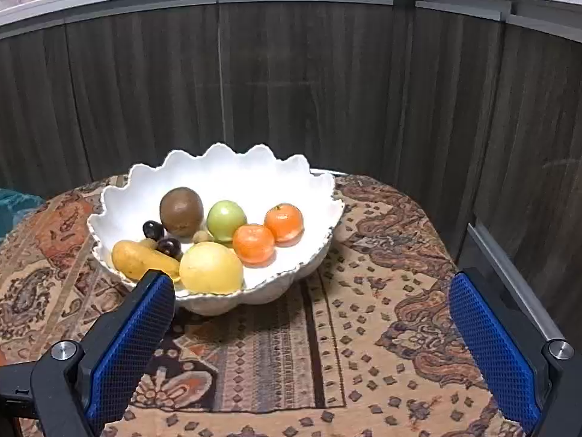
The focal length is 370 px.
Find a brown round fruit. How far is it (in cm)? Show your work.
Position in the image: (180, 208)
Opposite edges: (181, 186), (181, 237)
Size in pixels = 237 - 186 = 51 px
True size ~ 6.0 cm
Distance from the camera = focal length * true size / size in pixels = 370 * 6.0 / 51 = 43.5 cm
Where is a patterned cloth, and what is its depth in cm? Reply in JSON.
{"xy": [340, 409], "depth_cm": 24.1}
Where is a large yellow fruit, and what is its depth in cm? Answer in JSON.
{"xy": [210, 268], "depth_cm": 32.0}
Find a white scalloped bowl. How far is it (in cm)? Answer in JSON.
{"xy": [253, 178], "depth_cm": 50.2}
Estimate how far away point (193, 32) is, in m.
0.770
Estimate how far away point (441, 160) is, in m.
0.681
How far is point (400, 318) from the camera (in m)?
0.323
